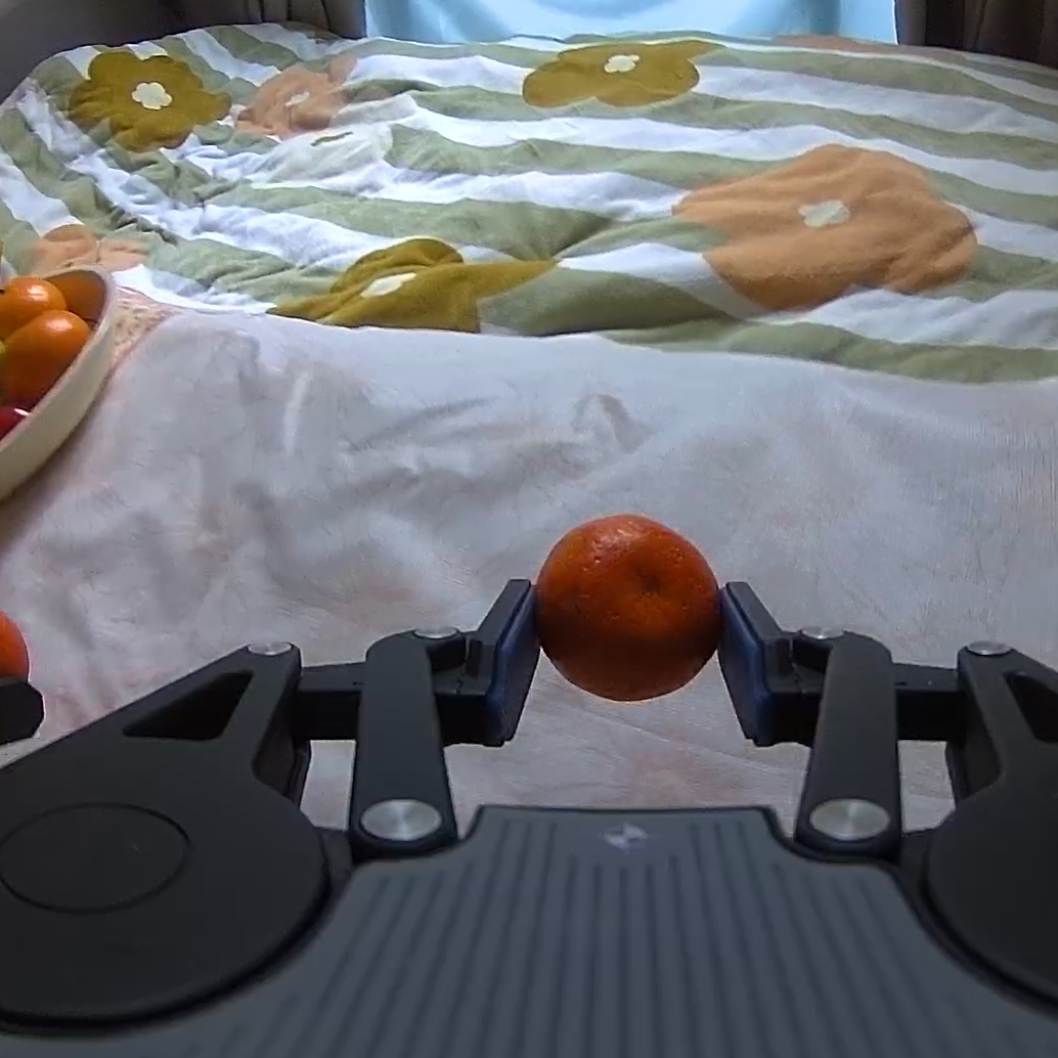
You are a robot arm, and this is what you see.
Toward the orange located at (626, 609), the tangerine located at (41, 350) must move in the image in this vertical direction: down.
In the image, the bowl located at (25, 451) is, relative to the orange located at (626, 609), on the left.
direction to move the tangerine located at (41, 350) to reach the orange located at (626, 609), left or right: right
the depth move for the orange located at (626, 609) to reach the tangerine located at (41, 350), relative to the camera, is farther
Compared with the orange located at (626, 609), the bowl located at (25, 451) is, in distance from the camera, farther.
